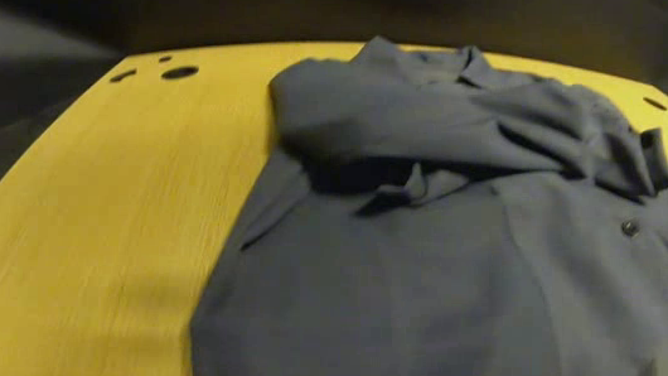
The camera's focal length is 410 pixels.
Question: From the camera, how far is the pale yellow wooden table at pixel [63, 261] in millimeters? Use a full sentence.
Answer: The distance from the camera to the pale yellow wooden table at pixel [63, 261] is 227 mm.

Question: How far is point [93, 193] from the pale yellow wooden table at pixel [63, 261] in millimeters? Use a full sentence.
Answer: A straight line from point [93, 193] to the pale yellow wooden table at pixel [63, 261] would be 82 mm long.

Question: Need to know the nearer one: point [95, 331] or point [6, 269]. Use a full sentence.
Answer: Out of point [95, 331] and point [6, 269], closest to the camera is point [95, 331].

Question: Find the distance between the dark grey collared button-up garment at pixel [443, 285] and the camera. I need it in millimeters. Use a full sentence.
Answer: The photo places the dark grey collared button-up garment at pixel [443, 285] at a depth of 205 mm.

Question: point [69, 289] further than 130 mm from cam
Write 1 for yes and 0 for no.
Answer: 1

